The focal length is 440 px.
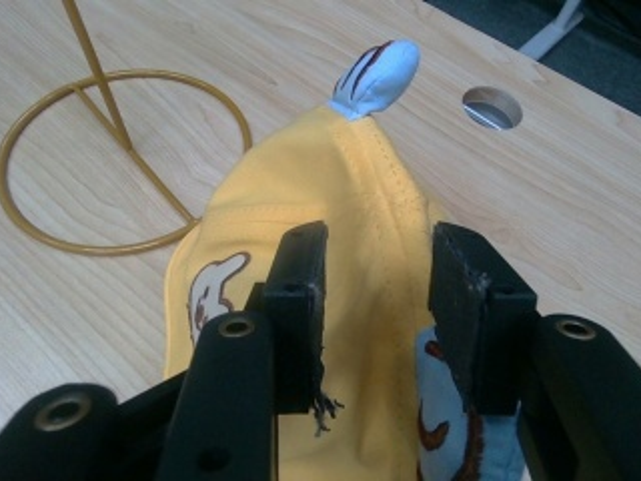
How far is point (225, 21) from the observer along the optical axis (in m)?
0.378

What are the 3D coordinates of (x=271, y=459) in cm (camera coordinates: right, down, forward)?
(-0.5, 2.5, 4.9)

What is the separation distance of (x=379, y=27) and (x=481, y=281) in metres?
0.374

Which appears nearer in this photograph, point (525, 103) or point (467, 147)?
point (467, 147)

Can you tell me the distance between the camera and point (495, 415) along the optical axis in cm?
8.0

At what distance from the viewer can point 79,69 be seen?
33.6cm

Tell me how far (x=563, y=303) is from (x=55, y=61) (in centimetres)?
40.2

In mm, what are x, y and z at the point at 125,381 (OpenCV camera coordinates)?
(-98, 71, 222)

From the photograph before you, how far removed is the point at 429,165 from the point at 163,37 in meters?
0.242

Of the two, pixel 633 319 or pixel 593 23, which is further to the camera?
pixel 593 23

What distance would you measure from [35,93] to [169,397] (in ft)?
1.109

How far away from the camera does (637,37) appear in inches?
57.68

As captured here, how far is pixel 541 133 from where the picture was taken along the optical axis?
33.7cm

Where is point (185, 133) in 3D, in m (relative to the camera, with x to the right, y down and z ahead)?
(-0.095, -0.076, 0.310)

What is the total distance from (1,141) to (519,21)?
1615 mm

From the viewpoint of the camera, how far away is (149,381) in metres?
0.223

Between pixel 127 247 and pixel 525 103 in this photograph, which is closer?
pixel 127 247

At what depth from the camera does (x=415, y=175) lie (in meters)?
0.305

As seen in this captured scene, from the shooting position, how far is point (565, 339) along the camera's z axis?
66mm

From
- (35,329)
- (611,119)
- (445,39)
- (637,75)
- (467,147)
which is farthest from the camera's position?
(637,75)

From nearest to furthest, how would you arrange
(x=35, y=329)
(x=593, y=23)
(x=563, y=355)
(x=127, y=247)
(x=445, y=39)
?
(x=563, y=355) → (x=35, y=329) → (x=127, y=247) → (x=445, y=39) → (x=593, y=23)

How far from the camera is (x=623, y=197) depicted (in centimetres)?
30.9

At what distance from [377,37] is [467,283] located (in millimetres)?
358
